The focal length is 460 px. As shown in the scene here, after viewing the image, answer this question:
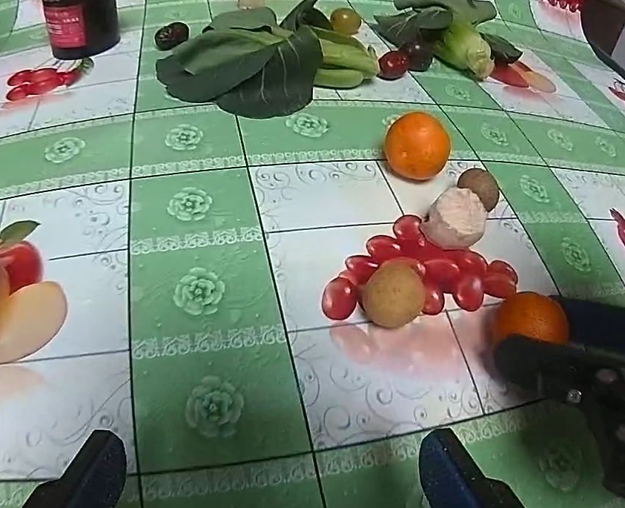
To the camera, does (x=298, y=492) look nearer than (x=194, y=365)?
Yes

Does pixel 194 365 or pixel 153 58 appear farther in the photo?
pixel 153 58

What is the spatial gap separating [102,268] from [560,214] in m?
0.243

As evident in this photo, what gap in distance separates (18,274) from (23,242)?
18 mm

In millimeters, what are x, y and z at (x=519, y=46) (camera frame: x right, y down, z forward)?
(224, -229, 422)

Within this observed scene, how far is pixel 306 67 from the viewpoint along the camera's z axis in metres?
0.261

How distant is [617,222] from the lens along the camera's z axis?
25.0cm

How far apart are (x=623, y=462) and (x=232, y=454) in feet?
0.385

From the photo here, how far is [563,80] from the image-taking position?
0.389 metres

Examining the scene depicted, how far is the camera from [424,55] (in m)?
0.316

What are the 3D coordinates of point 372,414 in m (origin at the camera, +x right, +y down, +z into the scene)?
(0.022, 0.055, 0.151)

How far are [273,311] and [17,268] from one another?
0.376 ft

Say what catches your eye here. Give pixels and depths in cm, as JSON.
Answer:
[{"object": "dark jar", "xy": [81, 12], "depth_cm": 26.7}]

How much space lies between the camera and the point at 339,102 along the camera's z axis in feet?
0.903

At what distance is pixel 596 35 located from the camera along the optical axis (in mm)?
1254

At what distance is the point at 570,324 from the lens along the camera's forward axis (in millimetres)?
168

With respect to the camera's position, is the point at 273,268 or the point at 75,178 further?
the point at 75,178

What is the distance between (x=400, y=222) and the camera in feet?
0.698
